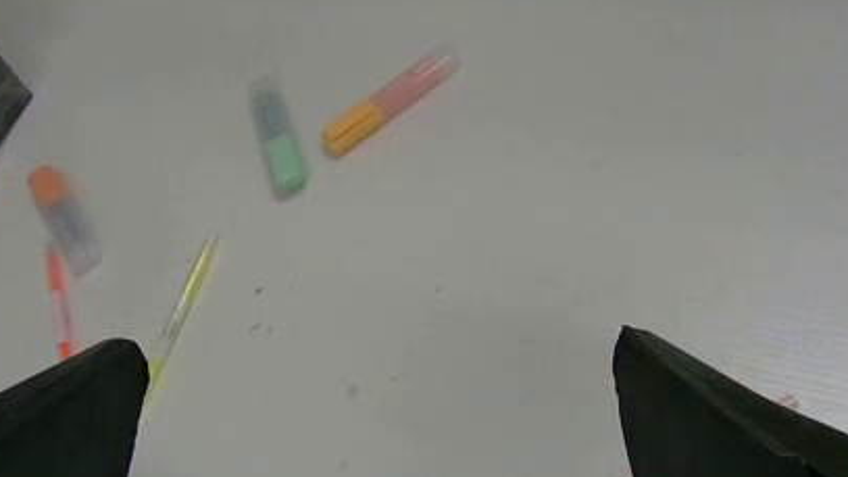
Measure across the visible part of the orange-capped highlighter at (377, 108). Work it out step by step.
Physical span: about 12.1 cm
Edge pixels: (326, 147), (455, 51)
Apparent span = sqrt((455 - 326)^2 + (147 - 51)^2) = 161 px
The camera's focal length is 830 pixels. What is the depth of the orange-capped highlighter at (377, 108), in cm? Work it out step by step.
Distance from the camera = focal length * physical span / apparent span = 830 * 12.1 / 161 = 62.4 cm
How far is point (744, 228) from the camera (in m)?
0.478
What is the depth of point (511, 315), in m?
0.497
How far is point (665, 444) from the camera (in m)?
0.117
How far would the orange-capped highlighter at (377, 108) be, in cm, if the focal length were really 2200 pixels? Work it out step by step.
Distance from the camera = focal length * physical span / apparent span = 2200 * 12.1 / 161 = 165.3 cm
